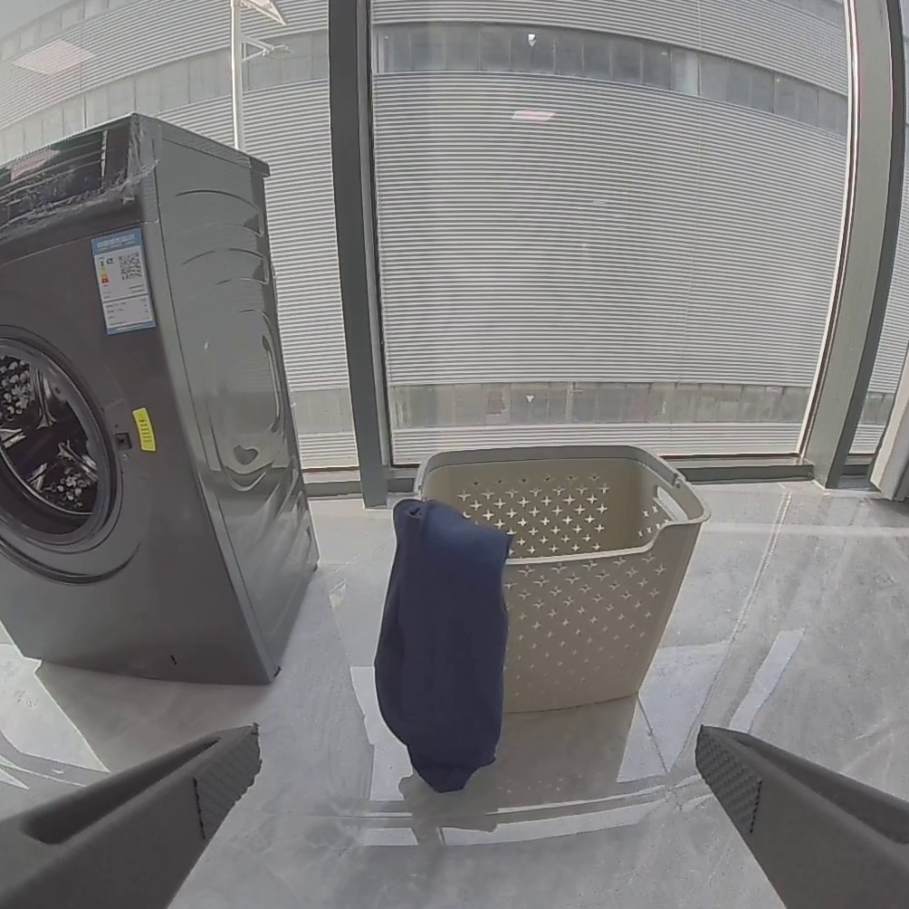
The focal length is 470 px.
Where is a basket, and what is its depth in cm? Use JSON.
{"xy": [574, 559], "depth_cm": 54.5}
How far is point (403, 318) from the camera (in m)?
1.209
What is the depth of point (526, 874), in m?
0.482
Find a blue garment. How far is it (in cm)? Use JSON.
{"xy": [441, 645], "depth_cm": 52.6}
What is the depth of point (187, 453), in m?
0.520
